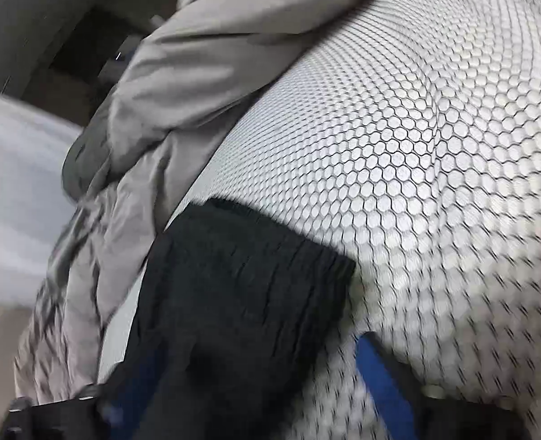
Prompt: how far away is the point at <373, 249> from the camera in this shot
Roughly is fine.
Response: 141 millimeters

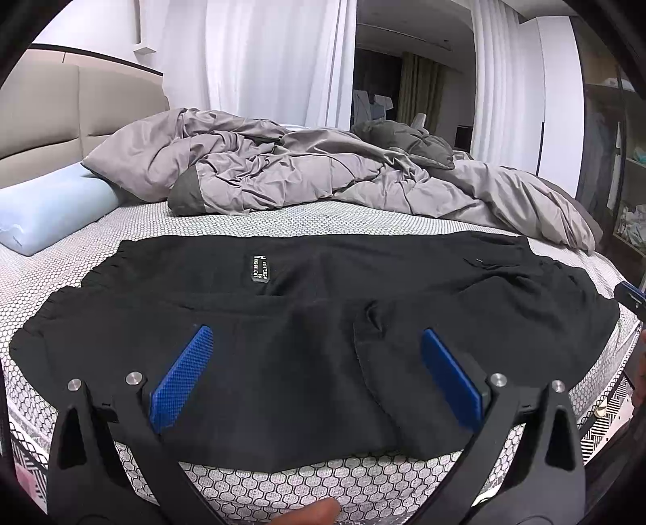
Prompt: how far away is the point at <376, 134> from the camera in this shot
Roughly is fine.
Response: 1001 millimeters

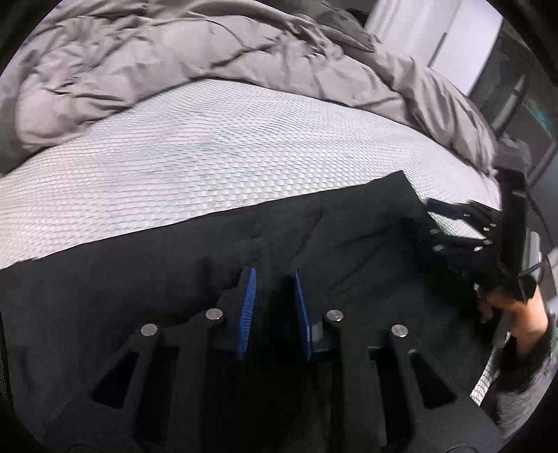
Prompt: how far away is the point at <215, 196> from the camera in this shot
Roughly is fine.
Response: 199 millimeters

